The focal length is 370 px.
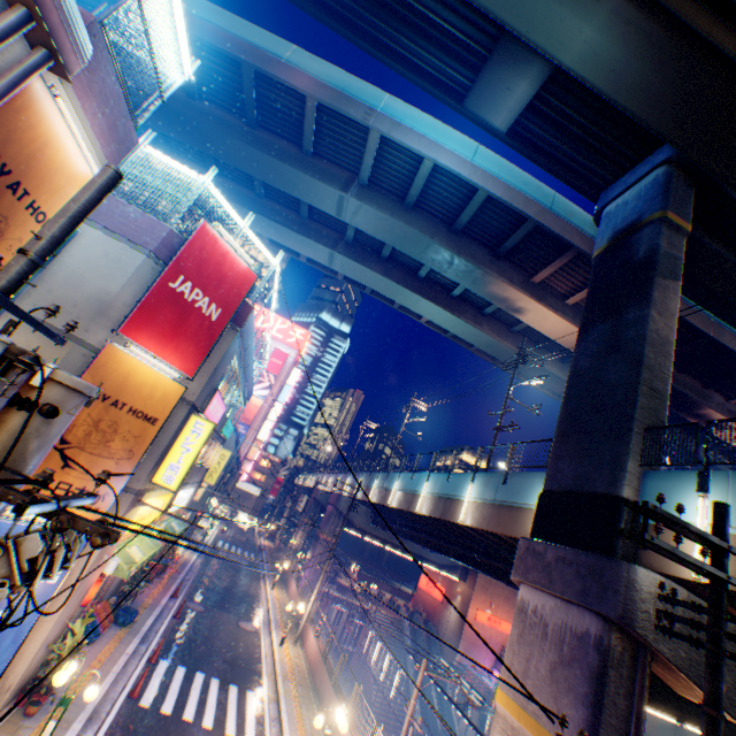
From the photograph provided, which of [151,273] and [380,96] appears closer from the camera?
[151,273]

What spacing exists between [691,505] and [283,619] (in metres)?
24.8

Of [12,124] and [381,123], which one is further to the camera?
[381,123]

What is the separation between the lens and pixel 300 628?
853 inches

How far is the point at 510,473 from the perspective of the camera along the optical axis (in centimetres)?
1566

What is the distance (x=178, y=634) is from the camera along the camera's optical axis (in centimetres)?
1725

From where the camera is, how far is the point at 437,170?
1948cm

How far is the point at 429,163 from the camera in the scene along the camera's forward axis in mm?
18922

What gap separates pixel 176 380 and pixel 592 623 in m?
13.1

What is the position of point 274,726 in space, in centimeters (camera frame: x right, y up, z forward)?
(-352, -1344, 1380)

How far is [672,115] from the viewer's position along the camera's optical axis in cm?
1320

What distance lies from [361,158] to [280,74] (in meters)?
5.43

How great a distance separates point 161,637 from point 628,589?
1837cm

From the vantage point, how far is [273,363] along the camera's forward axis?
2430 inches

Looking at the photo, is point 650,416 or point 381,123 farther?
point 381,123

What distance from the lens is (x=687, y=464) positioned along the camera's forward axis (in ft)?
30.2

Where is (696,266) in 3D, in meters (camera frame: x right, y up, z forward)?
(14.80, 4.59, 16.59)

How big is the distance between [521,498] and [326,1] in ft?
73.1

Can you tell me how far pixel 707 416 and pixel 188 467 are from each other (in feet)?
106

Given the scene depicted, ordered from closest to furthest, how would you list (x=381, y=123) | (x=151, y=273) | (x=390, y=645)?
(x=151, y=273), (x=381, y=123), (x=390, y=645)

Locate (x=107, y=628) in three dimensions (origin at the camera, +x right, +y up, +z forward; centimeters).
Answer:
(-1019, -1019, 1440)

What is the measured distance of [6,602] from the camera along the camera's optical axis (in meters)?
8.78

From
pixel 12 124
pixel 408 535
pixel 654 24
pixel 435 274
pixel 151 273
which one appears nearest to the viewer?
pixel 12 124
